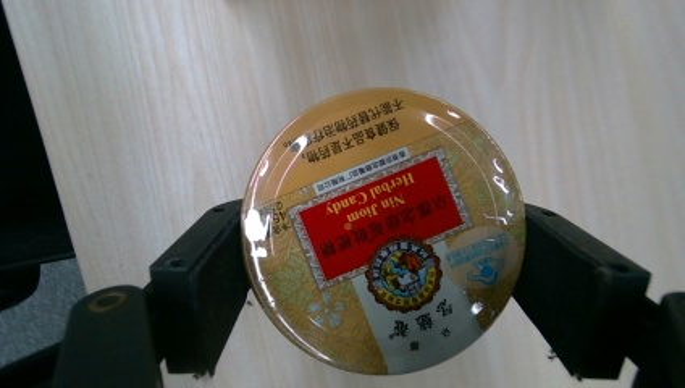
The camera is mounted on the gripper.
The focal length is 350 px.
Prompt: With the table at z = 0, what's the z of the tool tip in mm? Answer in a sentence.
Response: The tips are 83 mm up.

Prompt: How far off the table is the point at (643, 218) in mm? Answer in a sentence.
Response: It's 0 mm up.

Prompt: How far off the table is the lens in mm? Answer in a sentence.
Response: The camera is at 193 mm.

